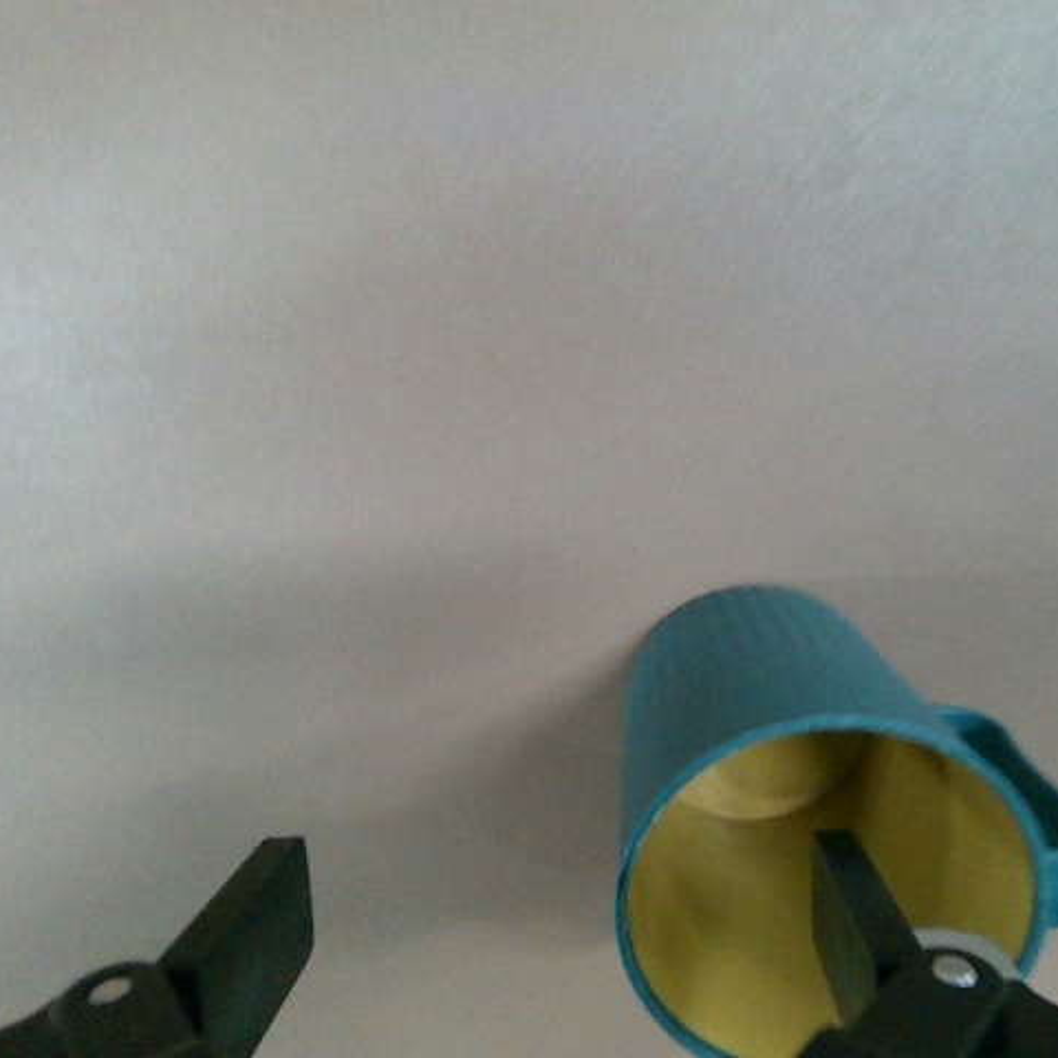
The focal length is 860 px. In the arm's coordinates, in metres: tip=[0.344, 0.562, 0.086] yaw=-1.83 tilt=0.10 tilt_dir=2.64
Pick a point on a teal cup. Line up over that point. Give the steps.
Teal cup: pixel (792, 706)
Spot straight below the gripper: (586, 682)
Offset right in the image ≈ 0.043 m
Offset up in the image ≈ 0.026 m (measured in the arm's xy plane; from this camera angle, the point appears below the landing spot)
Image right, in the arm's axes = (cos(yaw), sin(yaw)) = (cos(-1.83), sin(-1.83)) = (-0.256, -0.967)
Image up, in the arm's axes = (-sin(yaw), cos(yaw)) = (0.967, -0.256)
Move = offset right * image right + offset up * image up = 0.043 * (-0.256, -0.967) + 0.026 * (0.967, -0.256) = (0.014, -0.048) m
Goal = tip + move = (0.344, 0.562) + (0.014, -0.048) = (0.358, 0.514) m
Length of the move = sqrt(0.014^2 + (-0.048)^2) = 0.050 m
Lined up before the move (within 0.02 m)? 0.050 >= 0.02, so no
